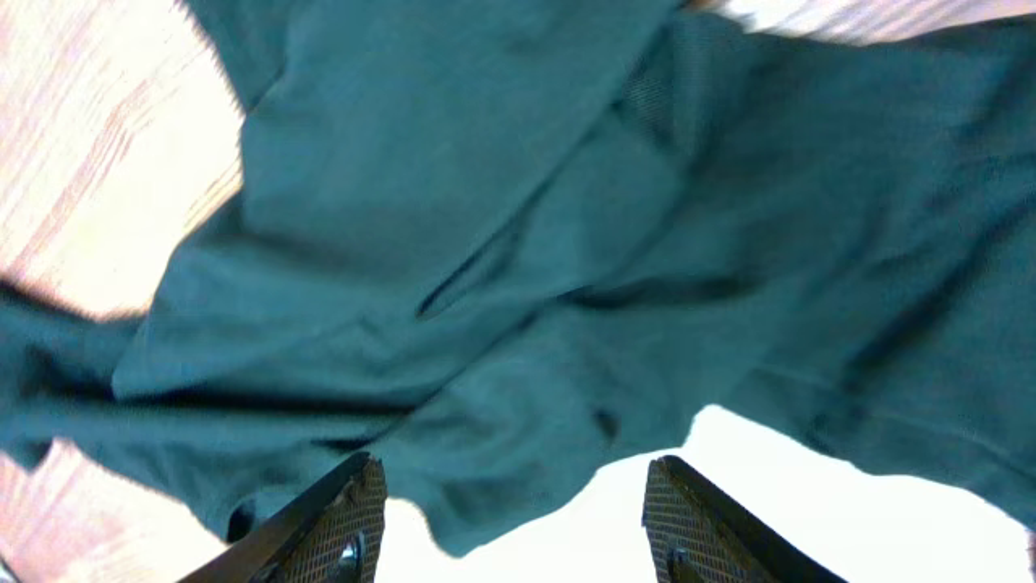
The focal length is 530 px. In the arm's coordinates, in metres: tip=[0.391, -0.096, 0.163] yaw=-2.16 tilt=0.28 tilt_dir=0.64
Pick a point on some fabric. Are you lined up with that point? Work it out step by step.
Fabric: pixel (606, 216)
Where the gripper would land: (592, 285)
Offset right in the image ≈ 0.004 m
Offset up in the image ≈ 0.029 m
Image right, in the arm's axes = (cos(yaw), sin(yaw)) = (cos(-2.16), sin(-2.16)) = (-0.556, -0.831)
Image up, in the arm's axes = (-sin(yaw), cos(yaw)) = (0.831, -0.556)
Move = offset right × image right + offset up × image up = 0.004 × (-0.556, -0.831) + 0.029 × (0.831, -0.556) = (0.022, -0.019) m
New position = tip + move = (0.391, -0.096) + (0.022, -0.019) = (0.413, -0.115) m
Distance to move = √(0.022² + (-0.019)²) = 0.029 m
Lined up (within 0.02 m)? 0.029 ≥ 0.02, so no
